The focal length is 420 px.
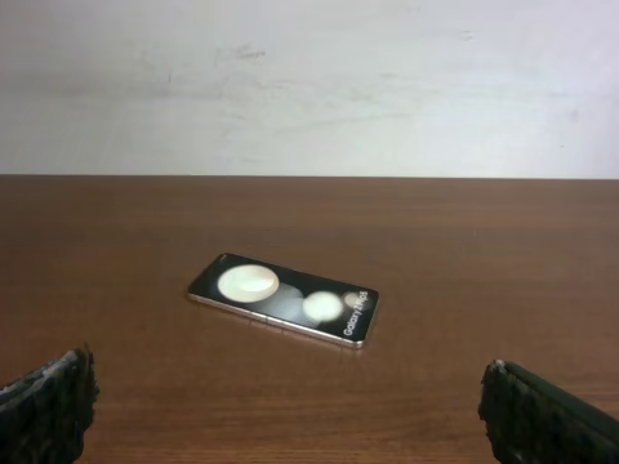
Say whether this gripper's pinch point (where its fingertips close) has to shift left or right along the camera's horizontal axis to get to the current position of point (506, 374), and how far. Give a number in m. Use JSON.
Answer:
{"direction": "right", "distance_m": 0.047}

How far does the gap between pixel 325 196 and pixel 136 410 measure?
36.4 cm

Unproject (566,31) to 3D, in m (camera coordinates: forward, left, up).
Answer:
(0.540, -0.328, 0.256)

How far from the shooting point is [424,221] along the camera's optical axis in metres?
0.519

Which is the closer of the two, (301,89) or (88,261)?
(88,261)

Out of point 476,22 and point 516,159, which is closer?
point 476,22

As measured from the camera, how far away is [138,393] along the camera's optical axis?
0.292 m

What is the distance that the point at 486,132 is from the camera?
603 millimetres

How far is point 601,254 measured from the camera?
1.508 feet

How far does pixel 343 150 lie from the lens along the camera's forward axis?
60.8 cm

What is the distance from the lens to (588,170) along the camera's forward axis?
0.641m

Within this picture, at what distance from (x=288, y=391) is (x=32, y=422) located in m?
0.243

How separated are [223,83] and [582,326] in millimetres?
484

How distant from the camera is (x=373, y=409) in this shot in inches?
11.29

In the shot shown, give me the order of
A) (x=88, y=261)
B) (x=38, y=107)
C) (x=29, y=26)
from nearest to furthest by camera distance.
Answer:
(x=88, y=261), (x=29, y=26), (x=38, y=107)

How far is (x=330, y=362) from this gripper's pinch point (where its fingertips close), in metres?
0.237

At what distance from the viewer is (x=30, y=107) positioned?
554mm

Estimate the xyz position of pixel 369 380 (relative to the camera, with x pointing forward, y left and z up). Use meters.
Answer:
(0.307, -0.044, -0.109)

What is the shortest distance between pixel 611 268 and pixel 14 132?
0.759 meters

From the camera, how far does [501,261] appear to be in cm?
44.6

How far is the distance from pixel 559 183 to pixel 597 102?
11.9cm

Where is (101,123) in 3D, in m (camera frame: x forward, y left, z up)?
(0.570, 0.289, 0.151)

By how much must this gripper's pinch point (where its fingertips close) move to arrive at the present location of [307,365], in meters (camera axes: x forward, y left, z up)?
(0.224, -0.002, -0.068)

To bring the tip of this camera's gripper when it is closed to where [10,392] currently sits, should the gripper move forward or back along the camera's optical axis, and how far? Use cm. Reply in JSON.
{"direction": "back", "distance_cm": 2.4}

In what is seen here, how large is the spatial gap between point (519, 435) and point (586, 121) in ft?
2.145

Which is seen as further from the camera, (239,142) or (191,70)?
(239,142)

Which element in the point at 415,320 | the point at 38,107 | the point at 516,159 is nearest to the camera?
the point at 415,320
